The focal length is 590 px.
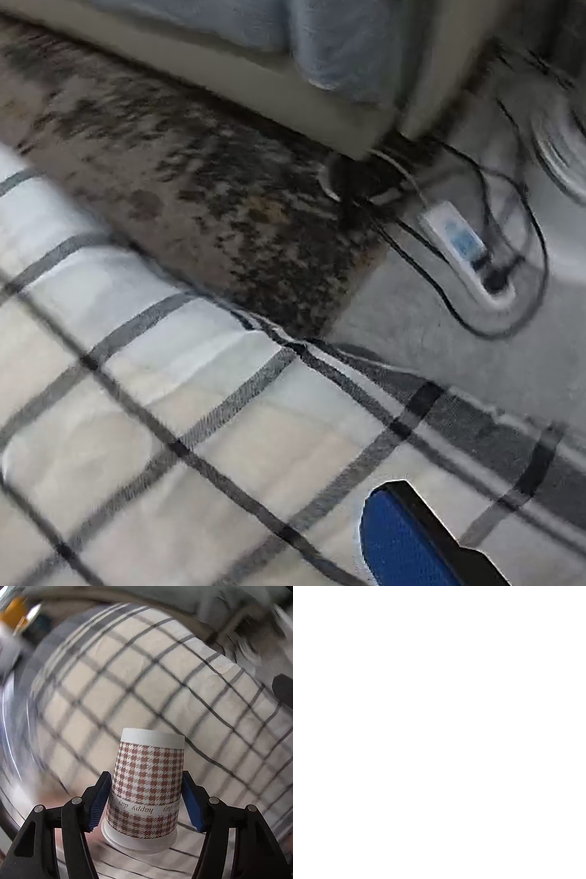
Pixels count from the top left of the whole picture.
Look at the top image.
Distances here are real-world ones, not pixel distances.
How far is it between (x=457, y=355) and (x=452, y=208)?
207mm

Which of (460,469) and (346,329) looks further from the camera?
(346,329)

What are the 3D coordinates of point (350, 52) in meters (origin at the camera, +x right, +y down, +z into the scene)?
(0.061, -0.207, 0.487)

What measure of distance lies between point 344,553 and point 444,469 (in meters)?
0.047

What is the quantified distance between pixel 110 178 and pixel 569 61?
889 mm

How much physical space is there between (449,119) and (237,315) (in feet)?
2.543

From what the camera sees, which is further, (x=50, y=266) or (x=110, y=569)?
(x=50, y=266)

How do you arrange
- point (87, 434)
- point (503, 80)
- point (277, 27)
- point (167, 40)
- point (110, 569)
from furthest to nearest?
point (503, 80)
point (167, 40)
point (277, 27)
point (87, 434)
point (110, 569)

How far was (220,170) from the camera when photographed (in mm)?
844

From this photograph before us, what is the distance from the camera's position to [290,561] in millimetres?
199

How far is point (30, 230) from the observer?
25.3 cm

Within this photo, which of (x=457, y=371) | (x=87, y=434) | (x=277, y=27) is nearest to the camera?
(x=87, y=434)

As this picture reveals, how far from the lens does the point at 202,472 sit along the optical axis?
0.212 m

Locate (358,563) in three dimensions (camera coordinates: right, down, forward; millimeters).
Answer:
(29, 97, 199)

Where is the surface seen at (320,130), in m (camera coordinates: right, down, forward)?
(0.038, -0.186, 0.667)

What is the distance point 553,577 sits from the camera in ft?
0.568

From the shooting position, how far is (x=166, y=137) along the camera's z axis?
0.870 meters

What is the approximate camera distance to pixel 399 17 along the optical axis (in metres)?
0.451

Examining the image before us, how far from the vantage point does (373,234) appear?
2.635 feet

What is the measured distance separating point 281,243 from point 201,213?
0.122 meters

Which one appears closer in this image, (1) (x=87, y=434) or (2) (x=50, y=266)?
(1) (x=87, y=434)

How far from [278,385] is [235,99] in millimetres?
563

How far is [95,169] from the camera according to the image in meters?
0.845
